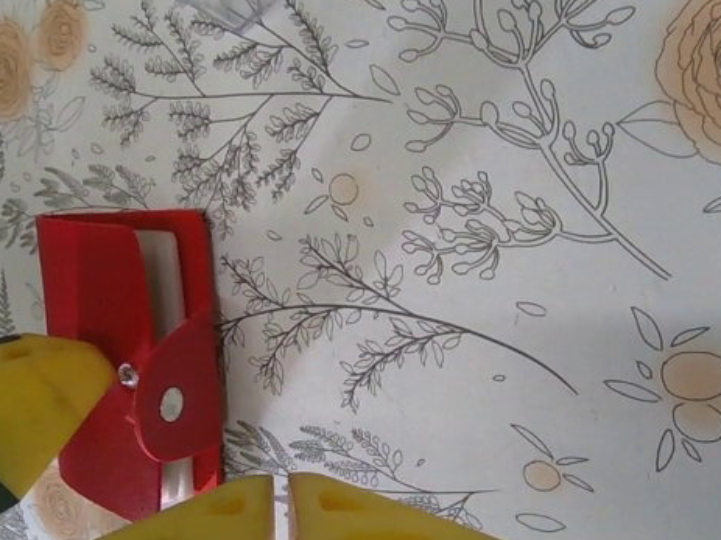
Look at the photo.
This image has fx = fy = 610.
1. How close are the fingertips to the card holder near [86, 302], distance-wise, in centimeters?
13.6
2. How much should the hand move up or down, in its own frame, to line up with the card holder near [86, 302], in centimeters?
2.7 down
